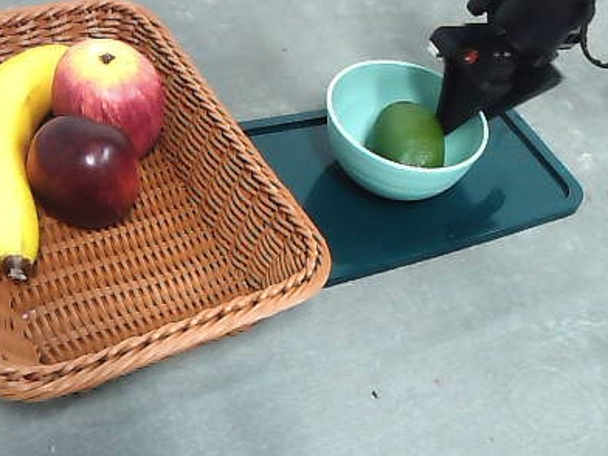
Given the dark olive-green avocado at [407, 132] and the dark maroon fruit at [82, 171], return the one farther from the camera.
the dark olive-green avocado
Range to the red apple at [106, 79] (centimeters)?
43.0 centimeters
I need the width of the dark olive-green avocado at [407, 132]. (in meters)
0.054 meters
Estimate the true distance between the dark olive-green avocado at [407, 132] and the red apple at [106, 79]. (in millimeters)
203 millimeters
